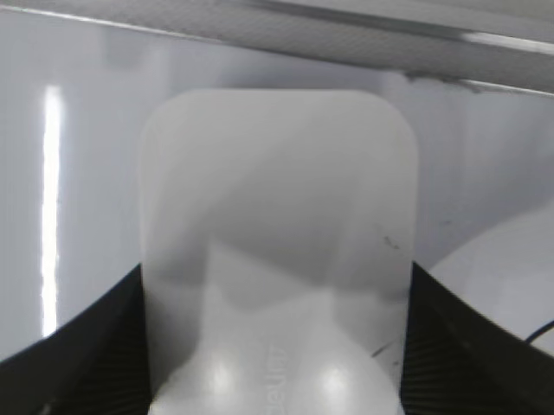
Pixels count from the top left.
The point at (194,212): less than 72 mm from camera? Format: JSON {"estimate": false}
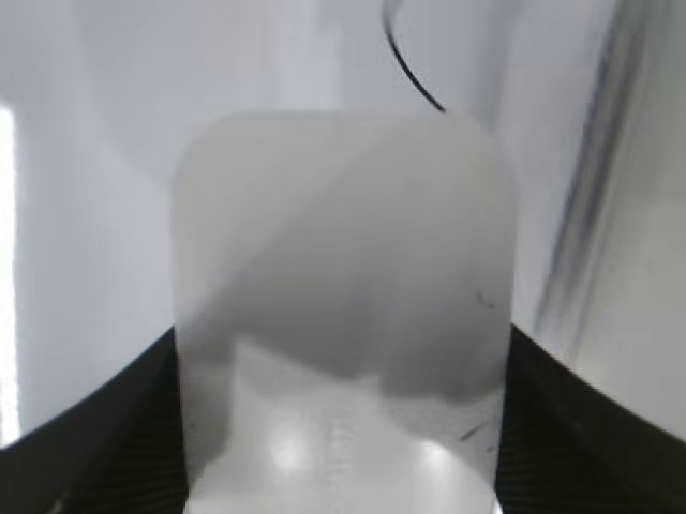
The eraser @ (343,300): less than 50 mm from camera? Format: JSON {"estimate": false}
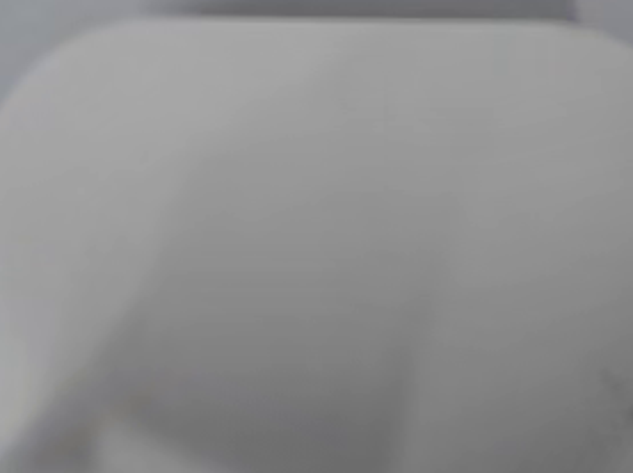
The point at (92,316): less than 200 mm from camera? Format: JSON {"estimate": true}
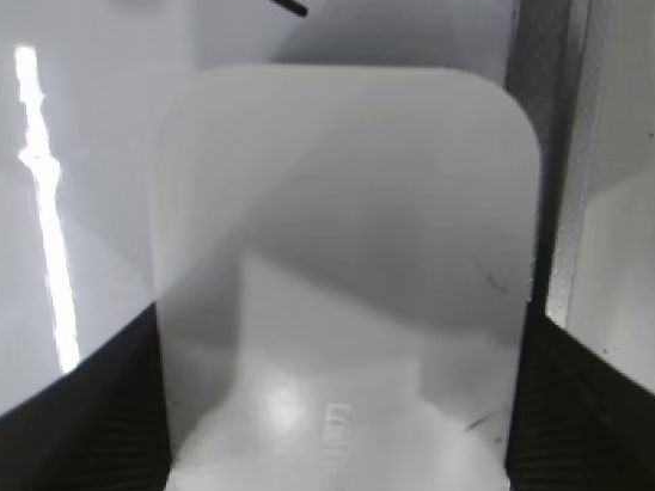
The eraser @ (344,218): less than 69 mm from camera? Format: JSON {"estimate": false}
